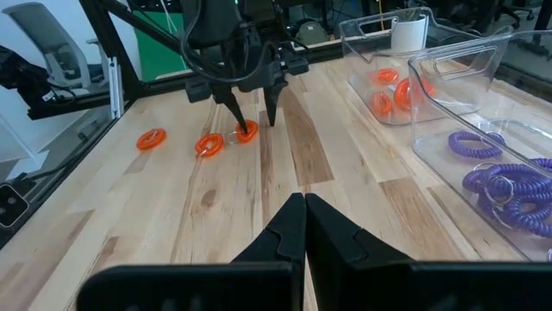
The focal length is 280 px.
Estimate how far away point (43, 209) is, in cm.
39.2
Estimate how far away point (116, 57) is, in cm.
67.6
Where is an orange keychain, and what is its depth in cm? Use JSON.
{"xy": [153, 136], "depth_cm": 51.3}
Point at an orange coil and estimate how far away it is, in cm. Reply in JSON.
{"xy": [210, 143], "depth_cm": 45.5}
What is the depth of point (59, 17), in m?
2.526
